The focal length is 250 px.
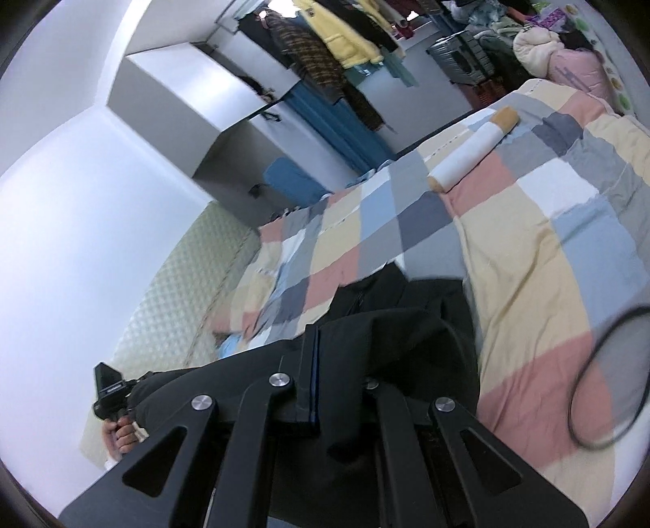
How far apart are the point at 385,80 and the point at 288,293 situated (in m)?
2.133

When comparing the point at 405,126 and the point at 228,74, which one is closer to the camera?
the point at 228,74

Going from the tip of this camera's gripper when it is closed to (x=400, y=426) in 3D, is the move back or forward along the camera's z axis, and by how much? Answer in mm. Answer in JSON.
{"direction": "back", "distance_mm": 70}

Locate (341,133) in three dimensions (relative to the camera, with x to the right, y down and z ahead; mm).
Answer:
(190, -1290, 2162)

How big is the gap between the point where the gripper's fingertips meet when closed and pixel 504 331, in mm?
351

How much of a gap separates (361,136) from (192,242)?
5.901 ft

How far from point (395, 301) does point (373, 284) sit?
0.096 m

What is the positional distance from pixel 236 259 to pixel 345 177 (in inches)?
51.19

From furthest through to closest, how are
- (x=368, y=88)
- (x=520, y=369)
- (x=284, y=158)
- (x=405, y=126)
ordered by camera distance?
(x=405, y=126), (x=368, y=88), (x=284, y=158), (x=520, y=369)

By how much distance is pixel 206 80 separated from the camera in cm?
128.7

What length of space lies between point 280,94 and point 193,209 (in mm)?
1380

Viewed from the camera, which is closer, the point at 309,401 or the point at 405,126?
the point at 309,401

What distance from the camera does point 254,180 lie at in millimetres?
1888

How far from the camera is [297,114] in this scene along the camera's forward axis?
2.051 metres

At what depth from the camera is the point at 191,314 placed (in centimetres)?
120.4

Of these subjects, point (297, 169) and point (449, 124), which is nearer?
point (297, 169)

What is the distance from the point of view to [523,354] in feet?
0.870

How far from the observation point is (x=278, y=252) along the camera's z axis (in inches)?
52.56

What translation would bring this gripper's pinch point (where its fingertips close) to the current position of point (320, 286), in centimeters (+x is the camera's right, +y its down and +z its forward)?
(-0.7, 2.6, 72.6)

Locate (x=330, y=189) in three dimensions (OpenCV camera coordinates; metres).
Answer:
(0.070, -0.621, 1.929)

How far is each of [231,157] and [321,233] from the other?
1.192 metres

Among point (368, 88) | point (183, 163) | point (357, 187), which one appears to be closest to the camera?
point (357, 187)

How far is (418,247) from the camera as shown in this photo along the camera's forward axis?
60.7cm

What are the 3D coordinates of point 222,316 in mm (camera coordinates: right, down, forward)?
(-519, 251, 1215)

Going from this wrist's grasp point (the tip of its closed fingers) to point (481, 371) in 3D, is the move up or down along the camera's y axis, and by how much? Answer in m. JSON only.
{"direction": "down", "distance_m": 0.126}

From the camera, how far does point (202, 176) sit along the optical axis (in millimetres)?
1587

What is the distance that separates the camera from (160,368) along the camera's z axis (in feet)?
3.168
